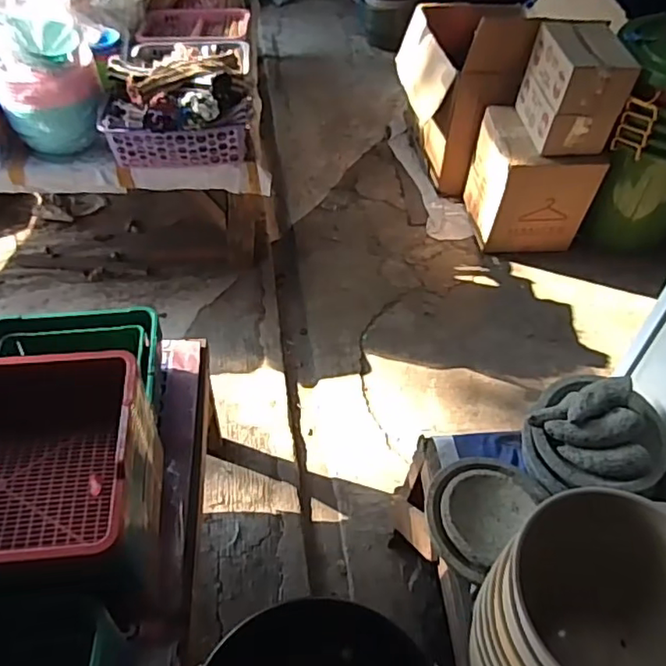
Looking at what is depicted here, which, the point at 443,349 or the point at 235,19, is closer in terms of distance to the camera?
the point at 443,349

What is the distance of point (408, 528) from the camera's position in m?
1.215

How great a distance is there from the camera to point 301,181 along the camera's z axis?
246.6cm

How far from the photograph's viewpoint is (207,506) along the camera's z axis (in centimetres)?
153.0

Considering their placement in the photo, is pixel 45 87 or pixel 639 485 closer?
pixel 639 485

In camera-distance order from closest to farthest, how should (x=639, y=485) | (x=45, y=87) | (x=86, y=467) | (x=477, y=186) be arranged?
(x=86, y=467) < (x=639, y=485) < (x=45, y=87) < (x=477, y=186)

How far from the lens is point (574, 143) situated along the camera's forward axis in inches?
73.64

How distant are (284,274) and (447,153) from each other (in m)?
0.790

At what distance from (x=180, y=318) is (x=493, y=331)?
1.042 m

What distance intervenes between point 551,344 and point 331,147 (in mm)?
1337

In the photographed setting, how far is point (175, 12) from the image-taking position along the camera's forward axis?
7.359ft

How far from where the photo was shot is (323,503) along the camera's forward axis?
1.572 metres

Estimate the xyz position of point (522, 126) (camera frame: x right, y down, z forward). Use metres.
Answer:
(0.640, -0.695, 1.988)

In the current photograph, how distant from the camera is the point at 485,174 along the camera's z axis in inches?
82.15

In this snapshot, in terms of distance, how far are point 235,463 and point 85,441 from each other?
2.589 feet

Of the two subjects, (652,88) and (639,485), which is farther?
(652,88)

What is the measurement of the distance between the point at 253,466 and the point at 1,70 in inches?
50.57

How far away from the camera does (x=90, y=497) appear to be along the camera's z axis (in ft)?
2.687

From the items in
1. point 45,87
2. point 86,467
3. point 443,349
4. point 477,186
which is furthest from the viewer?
point 477,186

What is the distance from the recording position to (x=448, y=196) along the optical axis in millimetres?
2346

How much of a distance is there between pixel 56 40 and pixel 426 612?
1749 mm

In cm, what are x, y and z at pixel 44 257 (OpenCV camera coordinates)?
(-102.5, -26.7, 209.2)

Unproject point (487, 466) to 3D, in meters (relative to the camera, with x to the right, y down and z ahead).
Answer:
(0.281, 0.243, 1.071)
